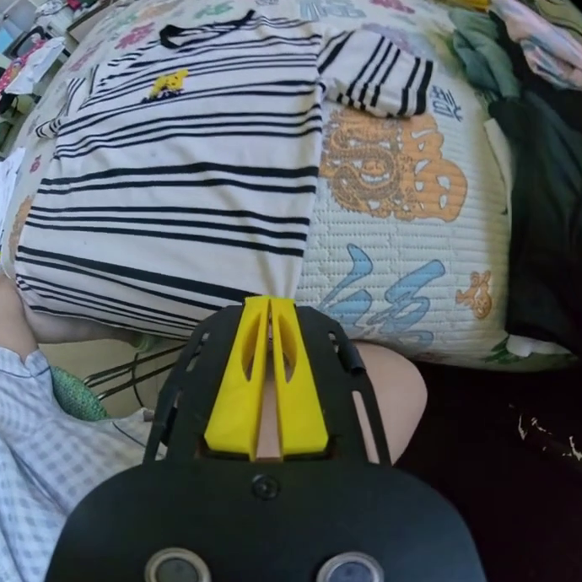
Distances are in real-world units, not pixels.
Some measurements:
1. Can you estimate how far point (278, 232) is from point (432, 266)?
17.1 centimetres
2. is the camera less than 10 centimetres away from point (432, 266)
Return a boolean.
false
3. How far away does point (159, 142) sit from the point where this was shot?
26.6 centimetres
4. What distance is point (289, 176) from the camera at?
24.7 centimetres
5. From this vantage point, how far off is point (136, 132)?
27.0 centimetres
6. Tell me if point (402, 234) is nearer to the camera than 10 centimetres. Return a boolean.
false
